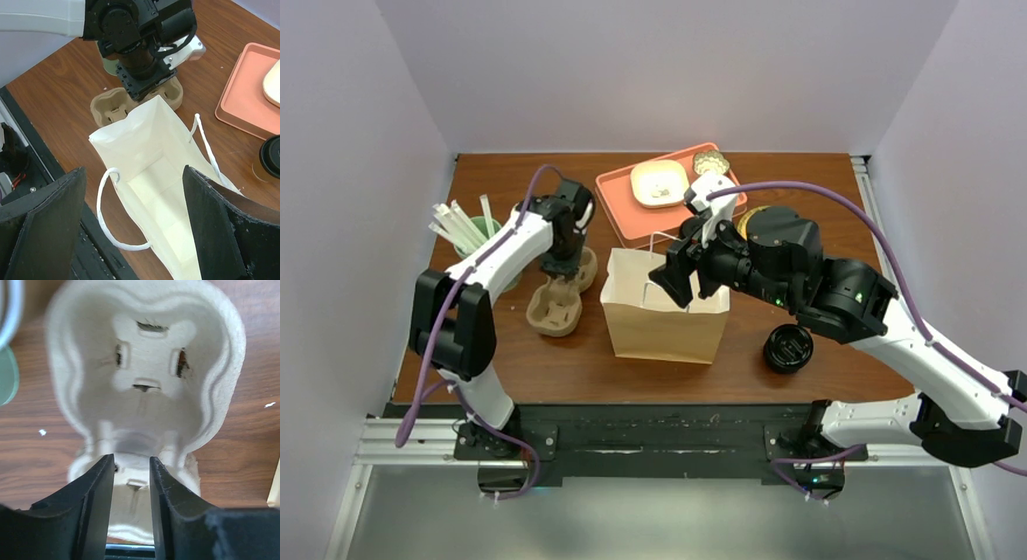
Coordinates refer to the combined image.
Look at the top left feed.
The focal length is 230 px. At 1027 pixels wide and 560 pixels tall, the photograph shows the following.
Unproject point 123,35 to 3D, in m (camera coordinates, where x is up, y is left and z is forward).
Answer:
(0.129, 0.020, 0.285)

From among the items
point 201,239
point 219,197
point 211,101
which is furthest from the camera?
point 211,101

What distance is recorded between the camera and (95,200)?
52.4 centimetres

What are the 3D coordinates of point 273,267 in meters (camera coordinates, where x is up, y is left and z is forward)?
(-0.033, -0.035, 0.059)

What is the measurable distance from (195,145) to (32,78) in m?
0.59

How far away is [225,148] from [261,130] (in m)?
0.09

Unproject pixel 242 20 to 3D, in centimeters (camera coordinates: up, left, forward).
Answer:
(35.4, -30.2, 68.1)

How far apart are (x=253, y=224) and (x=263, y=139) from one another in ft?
1.76

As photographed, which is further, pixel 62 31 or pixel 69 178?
pixel 62 31

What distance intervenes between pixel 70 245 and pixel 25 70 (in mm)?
748

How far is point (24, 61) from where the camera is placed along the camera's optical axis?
70.3cm

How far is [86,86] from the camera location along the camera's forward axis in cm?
64.9

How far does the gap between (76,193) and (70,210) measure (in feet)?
0.04

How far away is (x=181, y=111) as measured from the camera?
0.59 m

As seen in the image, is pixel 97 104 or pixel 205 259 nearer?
pixel 205 259

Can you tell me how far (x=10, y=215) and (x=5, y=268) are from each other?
0.054ft

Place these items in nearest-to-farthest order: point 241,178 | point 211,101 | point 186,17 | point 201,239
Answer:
point 201,239
point 186,17
point 241,178
point 211,101

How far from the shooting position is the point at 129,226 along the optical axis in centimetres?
49.8

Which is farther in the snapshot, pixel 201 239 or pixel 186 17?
pixel 186 17

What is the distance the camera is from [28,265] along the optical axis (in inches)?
2.91

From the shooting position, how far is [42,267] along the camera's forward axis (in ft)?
0.28

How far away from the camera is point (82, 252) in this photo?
1.579 ft

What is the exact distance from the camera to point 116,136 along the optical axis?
31.1cm
